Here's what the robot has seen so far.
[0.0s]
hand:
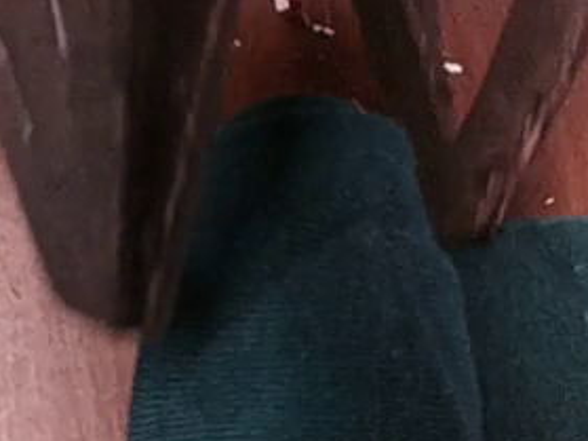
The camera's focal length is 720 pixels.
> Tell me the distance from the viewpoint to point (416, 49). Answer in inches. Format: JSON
{"result_in": 4.8}
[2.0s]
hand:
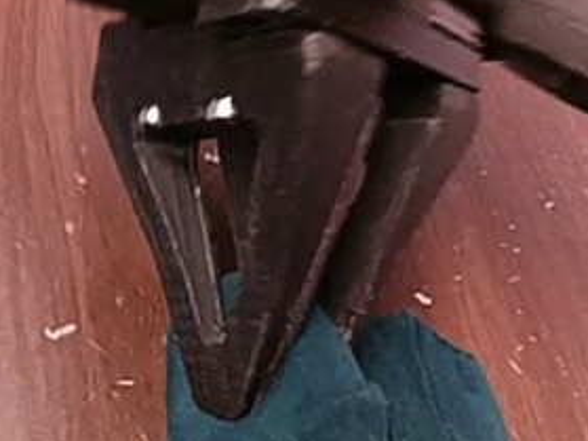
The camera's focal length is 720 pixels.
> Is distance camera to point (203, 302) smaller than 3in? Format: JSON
{"result": false}
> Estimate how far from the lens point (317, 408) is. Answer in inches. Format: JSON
{"result_in": 5.6}
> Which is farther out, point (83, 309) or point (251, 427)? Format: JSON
{"result": "point (83, 309)"}
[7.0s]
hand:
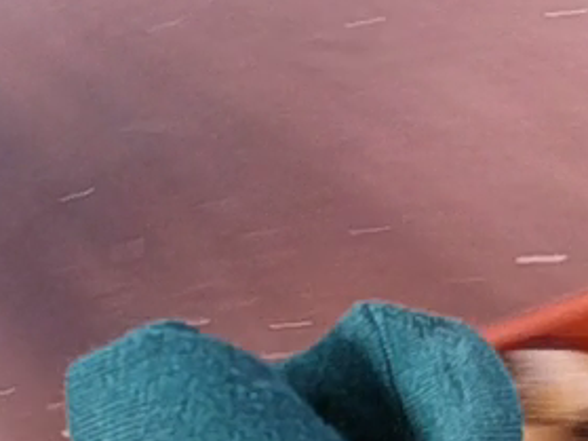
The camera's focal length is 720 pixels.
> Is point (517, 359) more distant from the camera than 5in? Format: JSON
{"result": true}
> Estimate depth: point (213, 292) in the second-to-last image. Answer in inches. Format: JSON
{"result_in": 5.9}
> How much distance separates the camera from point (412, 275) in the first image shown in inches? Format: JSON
{"result_in": 3.3}
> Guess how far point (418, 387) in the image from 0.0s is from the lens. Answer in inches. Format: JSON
{"result_in": 3.0}
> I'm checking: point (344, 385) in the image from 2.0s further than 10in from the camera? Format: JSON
{"result": false}
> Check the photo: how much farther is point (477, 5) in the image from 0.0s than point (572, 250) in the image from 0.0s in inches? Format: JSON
{"result_in": 1.1}
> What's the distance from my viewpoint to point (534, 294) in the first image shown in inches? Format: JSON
{"result_in": 4.8}
